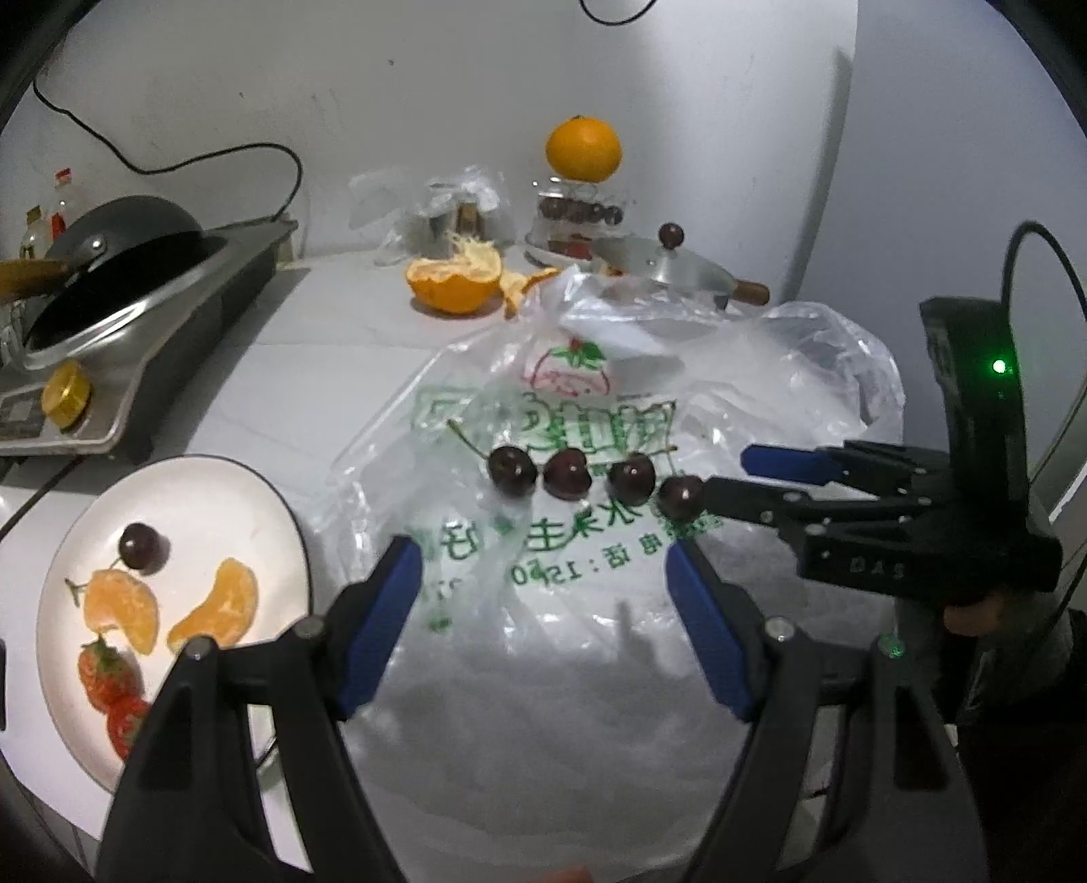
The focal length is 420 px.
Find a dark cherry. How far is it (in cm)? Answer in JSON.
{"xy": [568, 479], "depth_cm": 22.3}
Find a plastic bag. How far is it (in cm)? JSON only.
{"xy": [398, 206], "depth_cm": 51.8}
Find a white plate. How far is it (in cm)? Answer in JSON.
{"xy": [212, 507], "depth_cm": 16.8}
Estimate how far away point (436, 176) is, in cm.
50.5
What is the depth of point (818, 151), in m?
0.574
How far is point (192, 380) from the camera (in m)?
0.270
